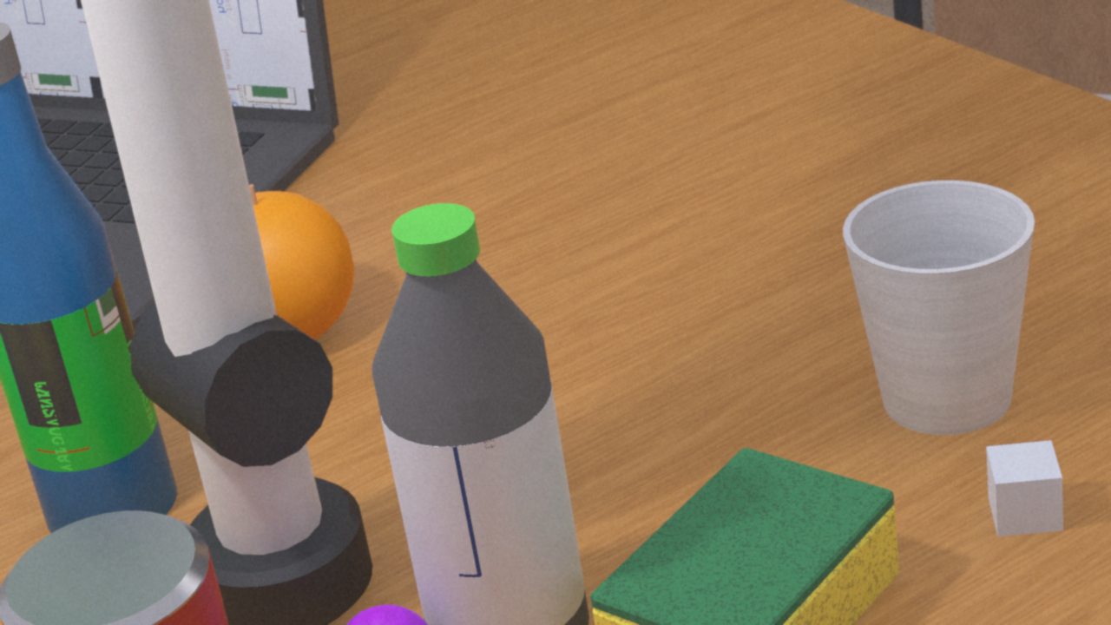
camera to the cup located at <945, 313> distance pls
894 millimetres

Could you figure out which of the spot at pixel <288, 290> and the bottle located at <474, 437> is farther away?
the spot at pixel <288, 290>

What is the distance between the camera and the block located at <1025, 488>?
859 millimetres

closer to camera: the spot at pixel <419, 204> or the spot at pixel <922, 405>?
the spot at pixel <922, 405>

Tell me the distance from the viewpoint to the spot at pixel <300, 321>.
1042 millimetres

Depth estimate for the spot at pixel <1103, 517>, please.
872 millimetres

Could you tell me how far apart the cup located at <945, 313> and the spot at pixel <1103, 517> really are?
104 millimetres

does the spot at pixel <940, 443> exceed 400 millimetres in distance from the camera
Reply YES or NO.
YES

